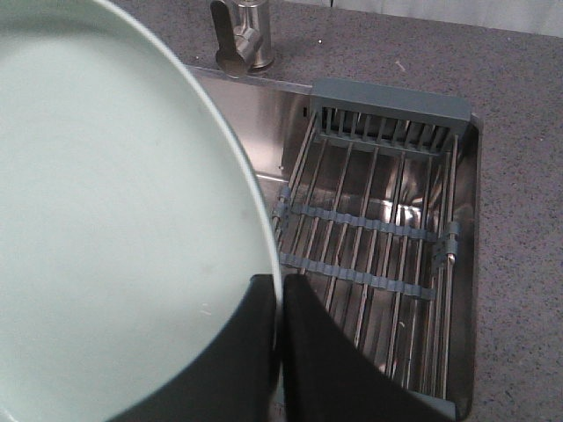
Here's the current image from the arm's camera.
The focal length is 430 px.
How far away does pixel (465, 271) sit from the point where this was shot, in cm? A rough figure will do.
About 42 cm
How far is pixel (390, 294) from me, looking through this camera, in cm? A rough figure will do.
About 47 cm
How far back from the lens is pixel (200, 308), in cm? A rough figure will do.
About 15 cm
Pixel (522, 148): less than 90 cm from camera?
Yes
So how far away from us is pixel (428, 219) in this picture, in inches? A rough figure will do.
About 20 in
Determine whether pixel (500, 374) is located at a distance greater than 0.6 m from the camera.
No
